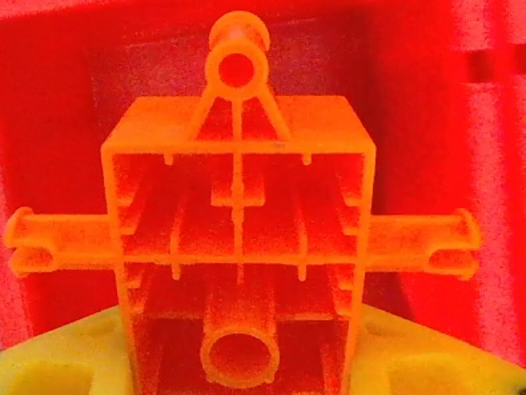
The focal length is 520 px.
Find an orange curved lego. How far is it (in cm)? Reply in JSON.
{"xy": [240, 238], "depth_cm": 6.4}
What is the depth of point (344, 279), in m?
0.066
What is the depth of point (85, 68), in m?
0.180
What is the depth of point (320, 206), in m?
0.071
